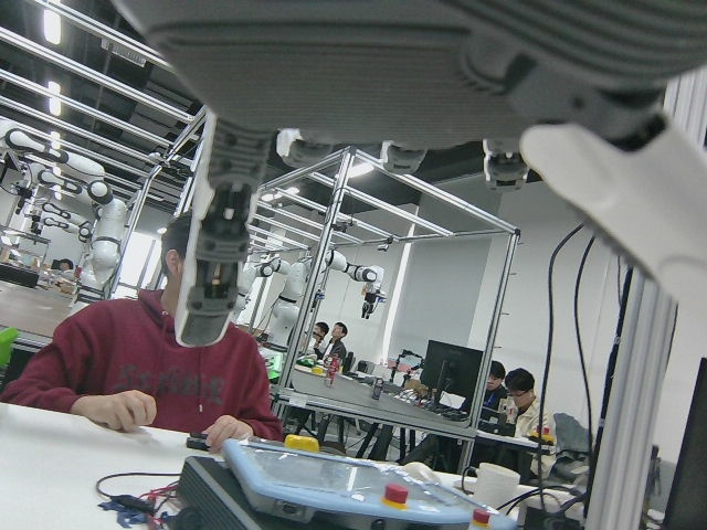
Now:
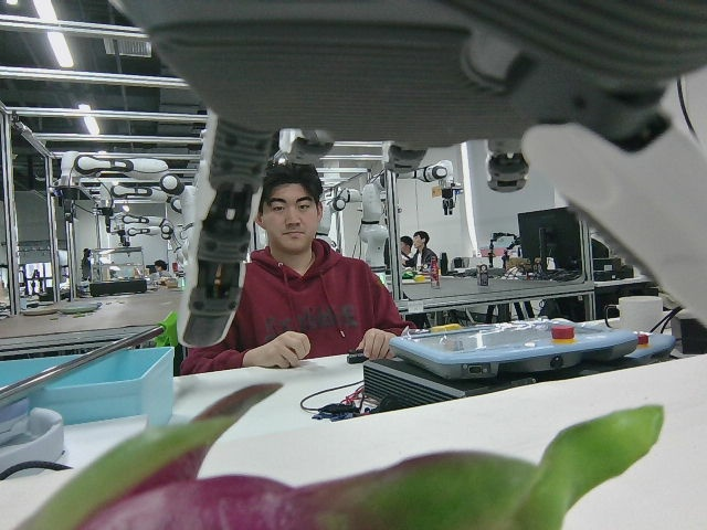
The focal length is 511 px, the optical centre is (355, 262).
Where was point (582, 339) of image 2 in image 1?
[414, 507]
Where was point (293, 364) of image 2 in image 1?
[125, 428]
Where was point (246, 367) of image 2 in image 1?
[73, 414]
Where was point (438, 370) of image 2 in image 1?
[250, 497]
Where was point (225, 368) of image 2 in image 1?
[49, 408]
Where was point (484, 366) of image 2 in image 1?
[299, 508]
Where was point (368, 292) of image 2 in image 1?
[246, 371]
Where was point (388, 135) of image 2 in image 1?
on the gripper
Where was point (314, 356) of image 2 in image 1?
[155, 424]
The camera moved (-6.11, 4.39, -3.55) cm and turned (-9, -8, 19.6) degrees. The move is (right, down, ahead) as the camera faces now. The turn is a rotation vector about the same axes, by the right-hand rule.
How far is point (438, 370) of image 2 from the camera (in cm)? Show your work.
In image 1: (250, 497)
Lens distortion: small
Corrected for the turn = (250, 497) rotated by (9, 8, -19.6) degrees = (391, 413)
Shift in x = 391 - 438 = -47 px
Pixels from centre = 391 - 355 = 36 px
Depth = (focal length · move right - pixels from centre · move ahead) / shift = (511 · (-6.11) - 36 · (-3.55)) / (-47) = (-3122.21 - (-127.8)) / (-47) = -2994.41 / (-47) = 63.7 cm
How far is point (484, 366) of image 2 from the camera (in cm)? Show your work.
In image 1: (299, 508)
Lens distortion: small
Corrected for the turn = (299, 508) rotated by (9, 8, -19.6) degrees = (438, 410)
Shift in x = 438 - 484 = -46 px
Pixels from centre = 438 - 355 = 83 px
Depth = (focal length · move right - pixels from centre · move ahead) / shift = (511 · (-6.11) - 83 · (-3.55)) / (-46) = (-3122.21 - (-294.65)) / (-46) = -2827.56 / (-46) = 61.5 cm
